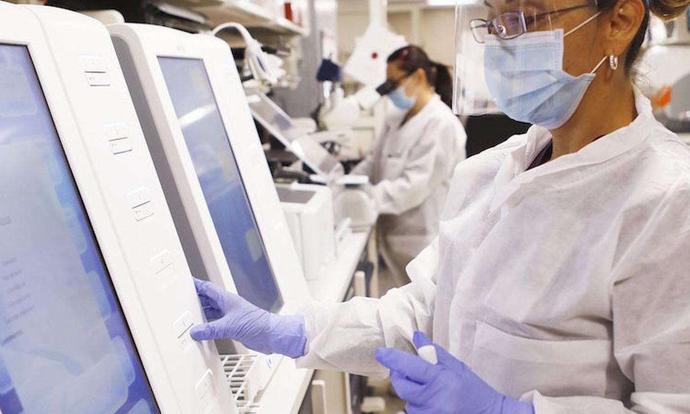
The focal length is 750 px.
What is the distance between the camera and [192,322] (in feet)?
3.54

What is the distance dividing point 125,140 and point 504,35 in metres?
0.55

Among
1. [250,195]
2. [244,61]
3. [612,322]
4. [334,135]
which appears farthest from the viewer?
[334,135]

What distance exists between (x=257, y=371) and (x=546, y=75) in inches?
26.5

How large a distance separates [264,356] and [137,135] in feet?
1.55

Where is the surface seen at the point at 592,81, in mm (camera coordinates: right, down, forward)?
(355, -180, 1059)

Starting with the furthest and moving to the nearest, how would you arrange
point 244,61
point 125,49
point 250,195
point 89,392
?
point 244,61 → point 250,195 → point 125,49 → point 89,392

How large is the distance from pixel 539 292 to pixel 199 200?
1.87ft

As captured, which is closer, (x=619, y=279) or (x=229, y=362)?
(x=619, y=279)

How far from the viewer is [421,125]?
3.44 meters

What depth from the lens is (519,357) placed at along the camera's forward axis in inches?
39.1

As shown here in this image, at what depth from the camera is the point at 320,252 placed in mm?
2119

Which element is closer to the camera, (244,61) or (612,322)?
(612,322)

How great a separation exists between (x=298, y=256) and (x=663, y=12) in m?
1.18

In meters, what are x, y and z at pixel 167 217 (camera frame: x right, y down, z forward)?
(-0.25, 0.02, 1.08)

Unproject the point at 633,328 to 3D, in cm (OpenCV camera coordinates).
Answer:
(36, 15, 91)

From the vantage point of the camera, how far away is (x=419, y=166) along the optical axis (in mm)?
3379

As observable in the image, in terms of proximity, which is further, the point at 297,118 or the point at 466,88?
the point at 297,118

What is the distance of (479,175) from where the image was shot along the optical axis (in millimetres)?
1249

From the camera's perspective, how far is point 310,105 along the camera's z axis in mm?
4504

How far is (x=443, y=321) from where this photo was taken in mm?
1190

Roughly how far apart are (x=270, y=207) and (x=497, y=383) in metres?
0.75

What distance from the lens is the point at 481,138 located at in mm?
4577
